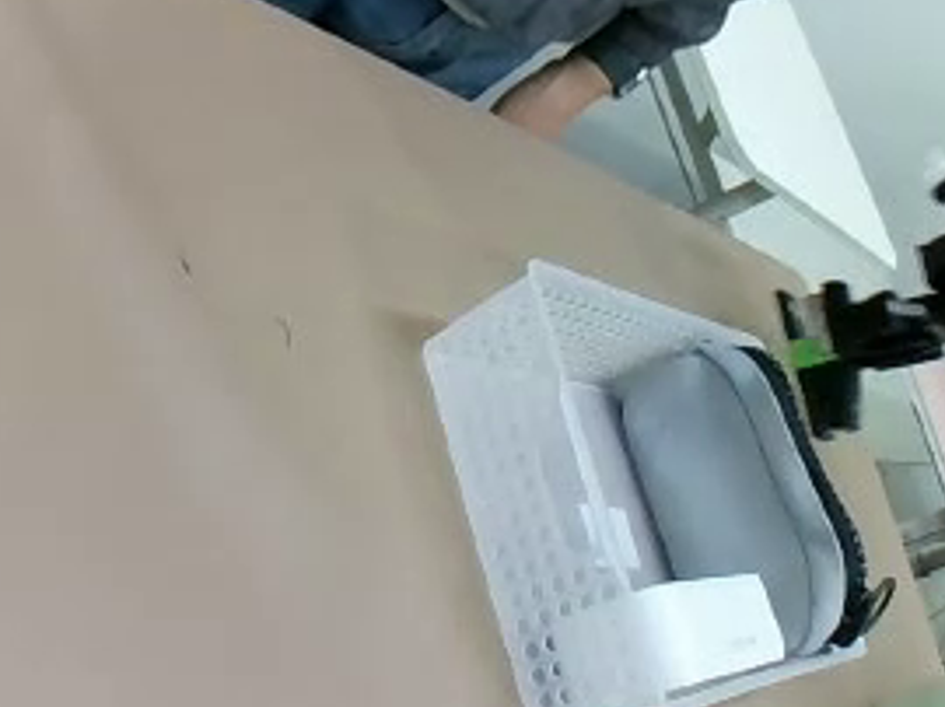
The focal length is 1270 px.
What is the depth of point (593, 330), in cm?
67.3
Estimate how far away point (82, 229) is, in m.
0.442
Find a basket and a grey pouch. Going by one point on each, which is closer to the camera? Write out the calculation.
Basket: pixel (526, 362), depth ≈ 56.8 cm
Grey pouch: pixel (743, 502), depth ≈ 71.0 cm
Depths: 56.8 < 71.0
Answer: basket
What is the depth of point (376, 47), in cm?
78.4
